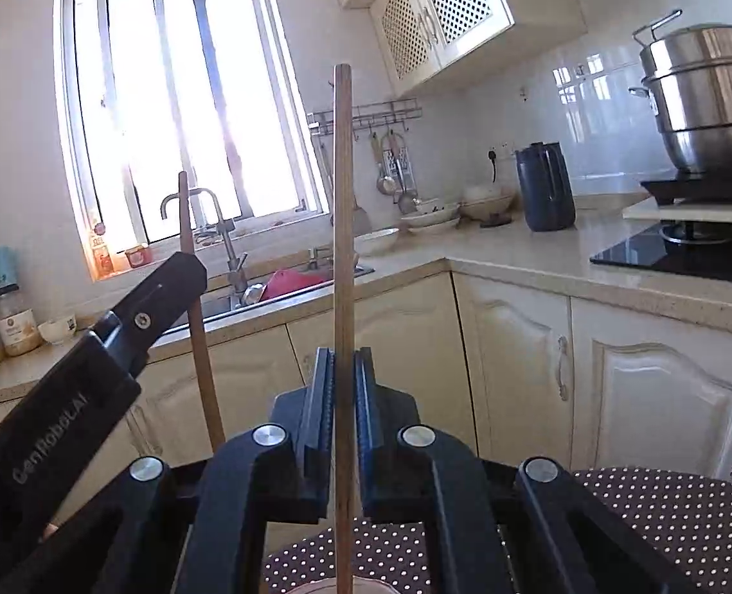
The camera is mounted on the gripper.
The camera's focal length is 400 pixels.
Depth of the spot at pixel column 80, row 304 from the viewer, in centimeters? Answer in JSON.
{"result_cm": 115}

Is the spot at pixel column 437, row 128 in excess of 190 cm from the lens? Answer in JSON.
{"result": false}

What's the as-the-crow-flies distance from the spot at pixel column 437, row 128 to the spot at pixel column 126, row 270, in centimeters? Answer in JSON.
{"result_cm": 132}

